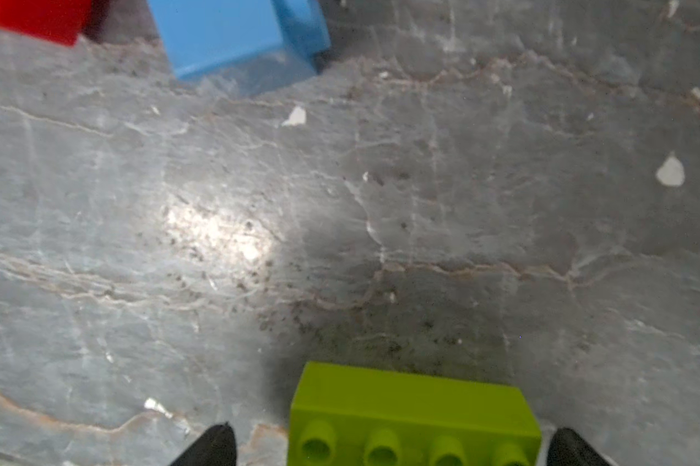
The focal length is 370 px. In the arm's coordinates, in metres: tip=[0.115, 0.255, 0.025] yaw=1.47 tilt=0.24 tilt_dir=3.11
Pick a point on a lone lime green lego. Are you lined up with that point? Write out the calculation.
Lone lime green lego: pixel (412, 451)
Where the gripper would land: (389, 444)
Gap right in the image ≈ 0.005 m
Gap up in the image ≈ 0.001 m
Image right, in the arm's axes = (cos(yaw), sin(yaw)) = (cos(1.47), sin(1.47)) = (0.101, 0.995)
Image up, in the arm's axes = (-sin(yaw), cos(yaw)) = (-0.995, 0.101)
Move = gap right × image right + gap up × image up = 0.005 × (0.101, 0.995) + 0.001 × (-0.995, 0.101) = (0.000, 0.005) m
New position = tip + move = (0.115, 0.255) + (0.000, 0.005) = (0.115, 0.260) m
Length of the move = √(0.000² + 0.005²) = 0.005 m
Lined up (within 0.02 m)? 0.005 < 0.02, so yes
